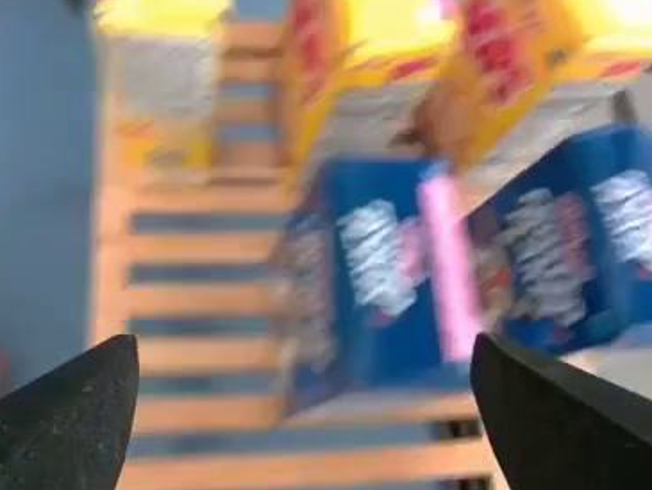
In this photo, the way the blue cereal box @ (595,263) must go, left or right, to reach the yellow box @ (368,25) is left.
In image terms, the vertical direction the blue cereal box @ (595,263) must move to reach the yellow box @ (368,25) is up.
